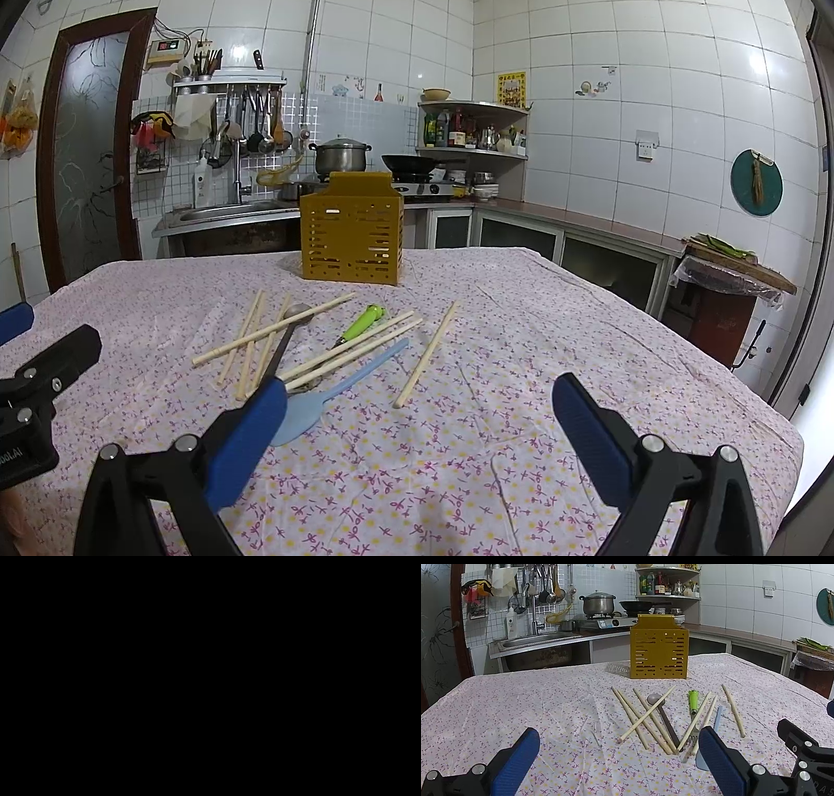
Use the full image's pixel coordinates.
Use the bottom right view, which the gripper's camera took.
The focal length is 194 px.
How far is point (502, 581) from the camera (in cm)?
106.8
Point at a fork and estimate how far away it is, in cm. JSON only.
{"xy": [691, 735], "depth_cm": 26.7}
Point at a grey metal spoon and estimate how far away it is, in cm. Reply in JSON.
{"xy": [654, 699], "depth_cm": 37.2}
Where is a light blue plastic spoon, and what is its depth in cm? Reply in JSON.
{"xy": [717, 718], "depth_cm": 30.0}
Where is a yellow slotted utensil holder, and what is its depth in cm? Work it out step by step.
Pixel: (659, 651)
Endpoints: (629, 646), (688, 646)
Size in the image = 688 - 629 = 59 px
True size ≈ 15.2 cm
Distance = focal length · true size / size in the image = 194 · 15.2 / 59 = 50.0 cm
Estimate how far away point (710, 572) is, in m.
1.763
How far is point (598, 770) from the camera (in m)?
0.214
